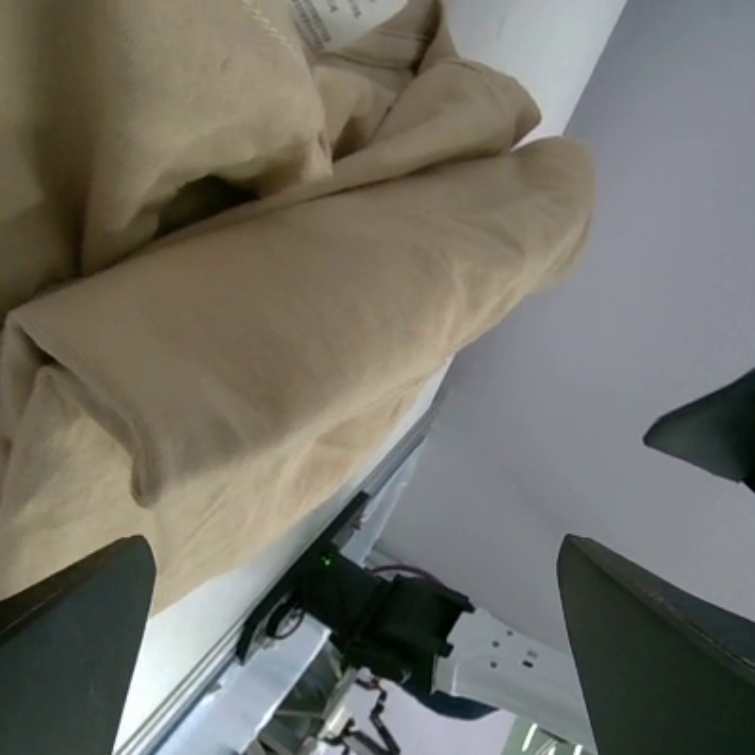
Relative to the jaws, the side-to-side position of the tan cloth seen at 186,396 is 2.8 centimeters left.
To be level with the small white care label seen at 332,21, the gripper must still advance 12.3 centimeters.
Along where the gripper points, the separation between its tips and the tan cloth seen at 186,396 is 0.9 centimeters.
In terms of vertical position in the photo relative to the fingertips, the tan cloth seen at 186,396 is further up.
